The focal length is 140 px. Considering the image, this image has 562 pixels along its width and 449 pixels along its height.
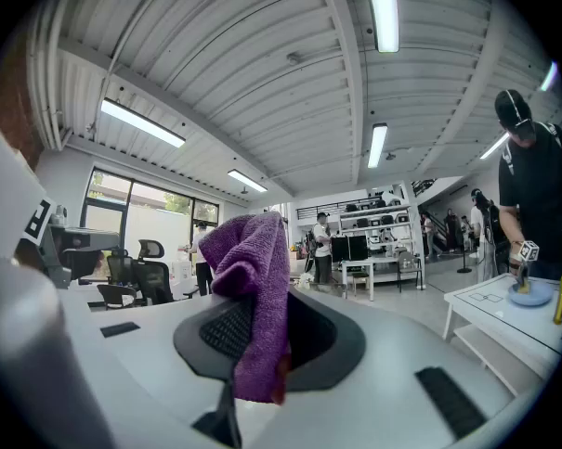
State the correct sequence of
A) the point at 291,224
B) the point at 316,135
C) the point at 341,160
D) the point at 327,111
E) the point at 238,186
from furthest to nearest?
1. the point at 291,224
2. the point at 238,186
3. the point at 341,160
4. the point at 316,135
5. the point at 327,111

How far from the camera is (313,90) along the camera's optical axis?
128.7 cm

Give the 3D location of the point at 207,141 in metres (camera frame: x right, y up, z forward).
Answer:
(-1.256, 1.428, 2.017)

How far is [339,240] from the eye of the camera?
2681 millimetres

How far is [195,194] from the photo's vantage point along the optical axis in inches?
138.57

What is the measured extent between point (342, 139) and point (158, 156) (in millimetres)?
3595

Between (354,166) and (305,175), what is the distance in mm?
1248

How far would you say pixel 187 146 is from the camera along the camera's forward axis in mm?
2024

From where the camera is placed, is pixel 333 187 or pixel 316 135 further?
pixel 333 187

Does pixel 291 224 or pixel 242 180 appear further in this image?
pixel 291 224

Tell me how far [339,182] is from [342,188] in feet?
0.701

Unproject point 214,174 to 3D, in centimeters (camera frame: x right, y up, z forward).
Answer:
(-166.9, 123.9, 318.0)

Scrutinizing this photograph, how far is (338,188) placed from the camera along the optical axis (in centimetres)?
404.7

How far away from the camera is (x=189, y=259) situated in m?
3.476

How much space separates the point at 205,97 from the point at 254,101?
63.0 centimetres

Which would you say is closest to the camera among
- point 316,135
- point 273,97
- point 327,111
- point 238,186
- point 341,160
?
point 273,97

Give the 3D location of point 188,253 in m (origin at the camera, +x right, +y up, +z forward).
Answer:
(-2.134, -0.694, 2.854)

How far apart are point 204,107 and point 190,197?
2879 mm

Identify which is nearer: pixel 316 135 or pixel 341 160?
pixel 316 135

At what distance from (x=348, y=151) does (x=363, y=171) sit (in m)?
1.115

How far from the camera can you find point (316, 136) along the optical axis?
2.142 meters

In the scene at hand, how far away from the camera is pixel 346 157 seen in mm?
2668

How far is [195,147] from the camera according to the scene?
211.8 centimetres
